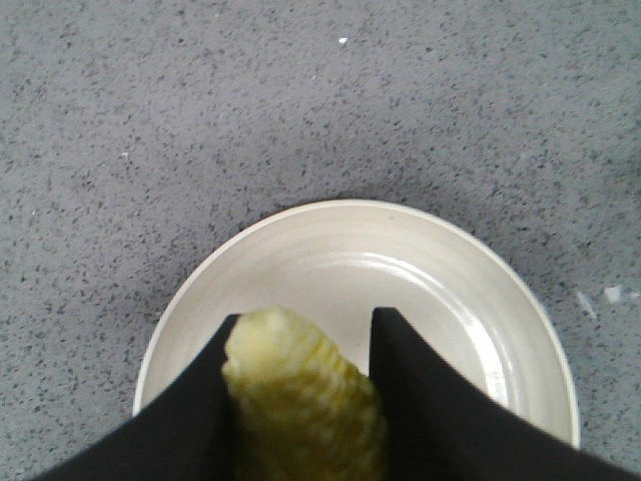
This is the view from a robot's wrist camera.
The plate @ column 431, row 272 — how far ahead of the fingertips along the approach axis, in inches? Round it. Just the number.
5
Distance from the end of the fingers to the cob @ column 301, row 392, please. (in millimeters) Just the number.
32
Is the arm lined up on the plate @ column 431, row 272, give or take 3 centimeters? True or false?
false
